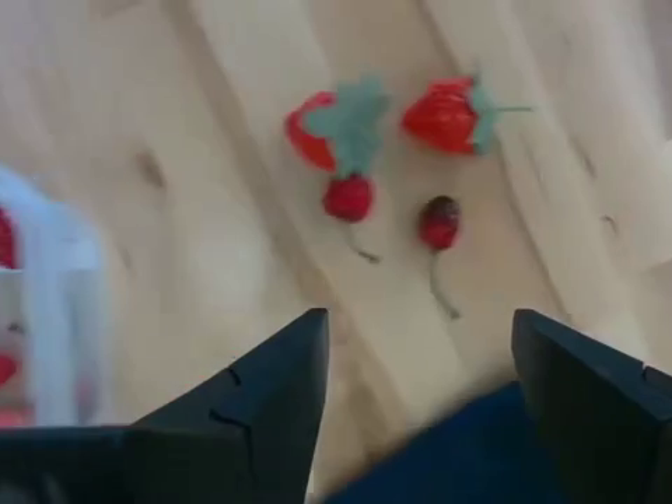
find the forward offset of the small red berry near (x=350, y=199) from the fingertips along the approach axis
Report lengths in cm. Tell me briefly. Answer: 9.5cm from the fingertips.
Does reaching the small red berry near (x=350, y=199) mean moving the hand left or right? Tell me briefly. Answer: I'm going with left.
Give the up/down error between the gripper's forward axis and the small red berry near (x=350, y=199), measured in the wrist camera view. Report lengths in cm. Tell me briefly. Answer: Just 0.7cm up.
